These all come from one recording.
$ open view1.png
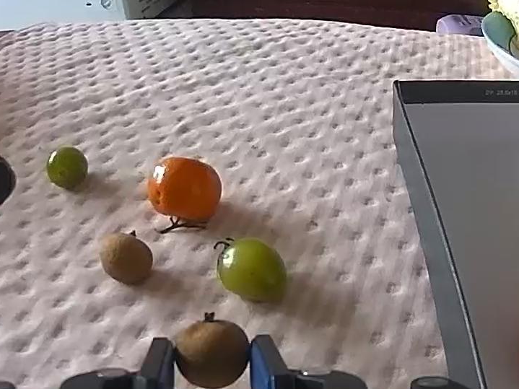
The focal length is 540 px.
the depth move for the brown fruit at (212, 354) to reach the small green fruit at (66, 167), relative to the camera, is farther
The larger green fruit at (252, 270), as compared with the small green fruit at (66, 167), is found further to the right in the image.
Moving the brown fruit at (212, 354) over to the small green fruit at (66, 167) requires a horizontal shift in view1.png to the left.
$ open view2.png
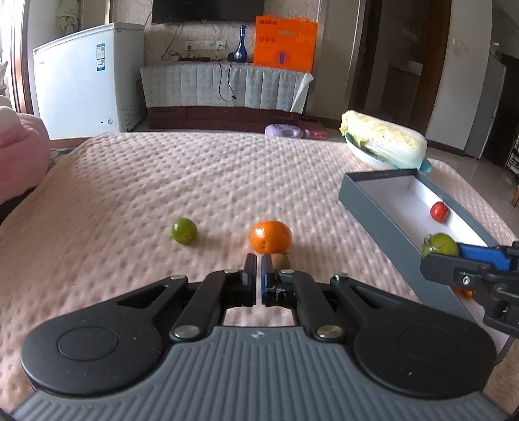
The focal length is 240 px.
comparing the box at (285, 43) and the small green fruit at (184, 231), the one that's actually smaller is the small green fruit.
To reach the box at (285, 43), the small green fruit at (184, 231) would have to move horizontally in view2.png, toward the right.
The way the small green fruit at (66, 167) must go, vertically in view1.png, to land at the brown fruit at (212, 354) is down.
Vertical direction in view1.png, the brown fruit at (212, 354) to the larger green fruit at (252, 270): up.
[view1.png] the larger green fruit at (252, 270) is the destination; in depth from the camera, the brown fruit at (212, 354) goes farther
